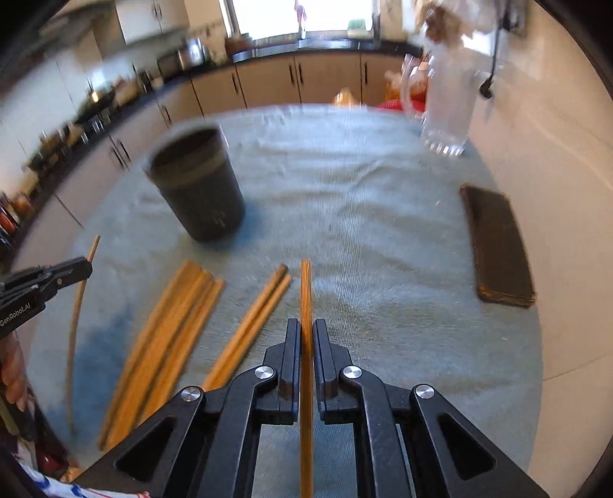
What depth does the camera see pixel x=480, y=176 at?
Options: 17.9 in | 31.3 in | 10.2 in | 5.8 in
10.2 in

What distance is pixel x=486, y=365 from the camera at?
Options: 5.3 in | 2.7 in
5.3 in

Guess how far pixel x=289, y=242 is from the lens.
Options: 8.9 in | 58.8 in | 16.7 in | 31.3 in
8.9 in

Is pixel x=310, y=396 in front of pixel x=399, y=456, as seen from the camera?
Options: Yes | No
No

